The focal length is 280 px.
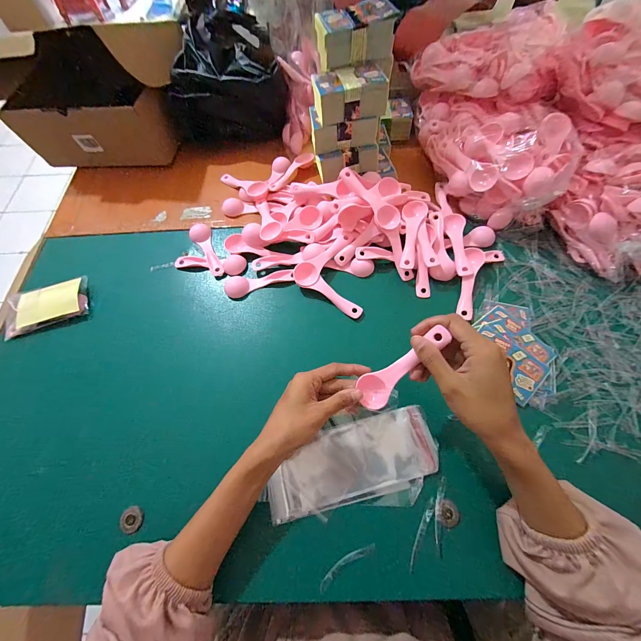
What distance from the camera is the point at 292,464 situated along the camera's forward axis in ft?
1.042

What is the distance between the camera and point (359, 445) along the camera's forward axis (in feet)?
1.092

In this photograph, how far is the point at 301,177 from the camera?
0.519m

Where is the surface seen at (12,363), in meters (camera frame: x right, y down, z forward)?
(-0.442, 0.062, 0.401)

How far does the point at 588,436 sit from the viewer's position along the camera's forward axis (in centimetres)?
31.7

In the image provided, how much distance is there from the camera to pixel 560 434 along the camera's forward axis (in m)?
0.321

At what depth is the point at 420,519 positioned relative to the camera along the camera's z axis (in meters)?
0.291

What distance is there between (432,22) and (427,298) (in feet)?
1.702

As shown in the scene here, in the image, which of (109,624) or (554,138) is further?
(554,138)

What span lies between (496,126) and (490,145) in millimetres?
35

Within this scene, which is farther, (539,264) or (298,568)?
(539,264)

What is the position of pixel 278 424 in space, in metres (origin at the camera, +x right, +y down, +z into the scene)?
(-0.041, 0.101, 0.271)

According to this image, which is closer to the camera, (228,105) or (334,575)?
(334,575)

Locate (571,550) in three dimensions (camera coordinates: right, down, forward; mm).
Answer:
(193, 177, 215)

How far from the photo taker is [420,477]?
1.009 feet

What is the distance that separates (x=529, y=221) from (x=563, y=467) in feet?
1.128

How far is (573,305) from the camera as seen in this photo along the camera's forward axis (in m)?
0.391

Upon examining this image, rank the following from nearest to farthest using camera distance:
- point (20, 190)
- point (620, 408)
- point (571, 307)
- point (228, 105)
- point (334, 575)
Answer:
point (334, 575) < point (620, 408) < point (571, 307) < point (228, 105) < point (20, 190)

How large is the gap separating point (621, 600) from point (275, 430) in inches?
11.15

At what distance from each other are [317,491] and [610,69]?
0.664 meters

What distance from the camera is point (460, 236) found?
1.375 ft

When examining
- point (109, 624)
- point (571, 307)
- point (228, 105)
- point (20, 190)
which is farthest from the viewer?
point (20, 190)

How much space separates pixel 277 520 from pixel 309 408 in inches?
5.06
